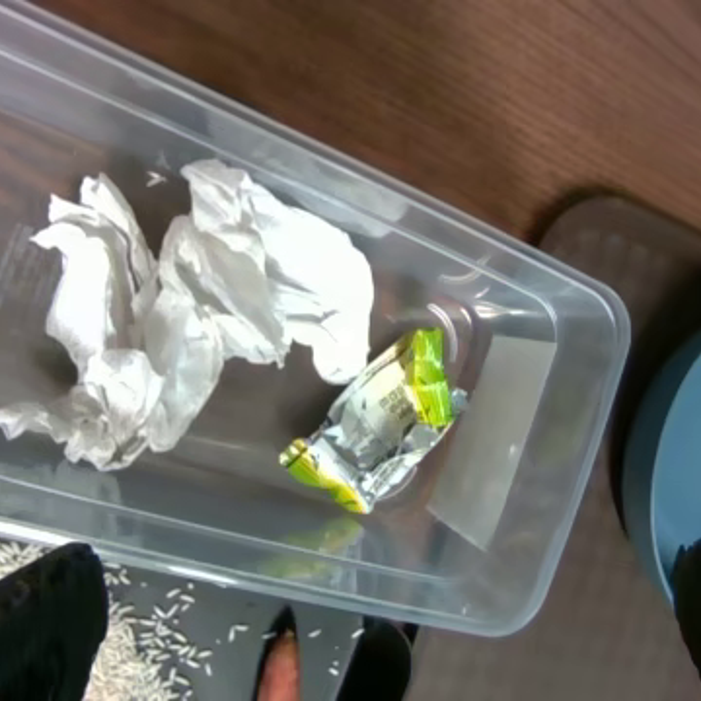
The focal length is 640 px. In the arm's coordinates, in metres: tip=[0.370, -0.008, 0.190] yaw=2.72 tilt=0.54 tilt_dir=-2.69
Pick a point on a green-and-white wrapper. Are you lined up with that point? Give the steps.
Green-and-white wrapper: at (378, 417)
Where the gripper would land: (222, 408)
Offset right in the picture ≈ 0.071 m
Offset up in the picture ≈ -0.007 m
Picture right, in the arm's axes = (cos(yaw), sin(yaw)) = (cos(2.72), sin(2.72)) = (-0.912, 0.409)
Picture up, in the arm's axes = (-sin(yaw), cos(yaw)) = (-0.409, -0.912)
Move = offset right × picture right + offset up × picture up = 0.071 × (-0.912, 0.409) + (-0.007) × (-0.409, -0.912) = (-0.062, 0.035) m
Goal = tip + move = (0.370, -0.008) + (-0.062, 0.035) = (0.308, 0.027) m
Distance to move = √((-0.062)² + 0.035²) = 0.071 m
Lined up (within 0.02 m)? 0.071 ≥ 0.02, so no
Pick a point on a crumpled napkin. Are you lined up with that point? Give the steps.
Crumpled napkin: at (178, 300)
Where the gripper would land: (222, 408)
Offset right in the picture ≈ -0.020 m
Offset up in the picture ≈ 0.045 m
Picture right, in the arm's axes = (cos(yaw), sin(yaw)) = (cos(2.72), sin(2.72)) = (-0.912, 0.409)
Picture up, in the arm's axes = (-sin(yaw), cos(yaw)) = (-0.409, -0.912)
Move = offset right × picture right + offset up × picture up = -0.020 × (-0.912, 0.409) + 0.045 × (-0.409, -0.912) = (0.000, -0.049) m
Goal = tip + move = (0.370, -0.008) + (0.000, -0.049) = (0.370, -0.057) m
Distance to move = √(0.000² + (-0.049)²) = 0.049 m
Lined up (within 0.02 m)? 0.049 ≥ 0.02, so no
